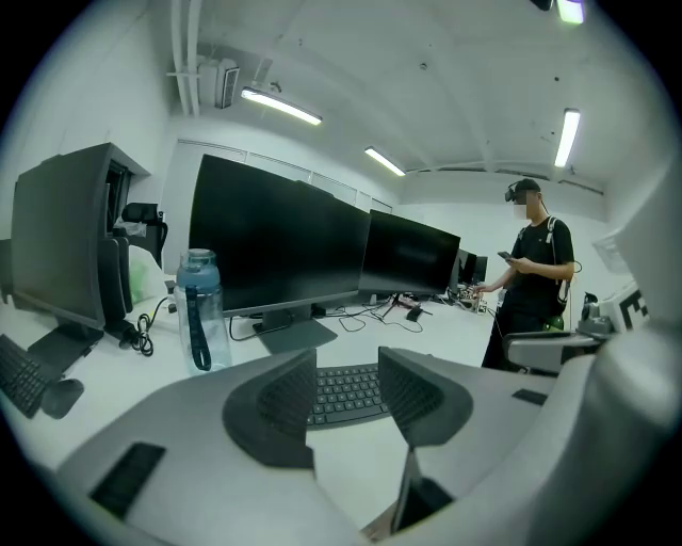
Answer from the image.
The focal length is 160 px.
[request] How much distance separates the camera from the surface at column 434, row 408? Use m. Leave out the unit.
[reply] 0.056
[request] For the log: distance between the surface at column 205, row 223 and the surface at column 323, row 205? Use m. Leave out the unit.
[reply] 0.287
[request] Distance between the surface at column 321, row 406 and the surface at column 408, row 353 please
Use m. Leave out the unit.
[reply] 0.240
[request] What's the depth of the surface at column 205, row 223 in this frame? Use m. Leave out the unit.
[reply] 0.232
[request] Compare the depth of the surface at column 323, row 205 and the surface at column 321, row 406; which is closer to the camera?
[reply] surface at column 321, row 406
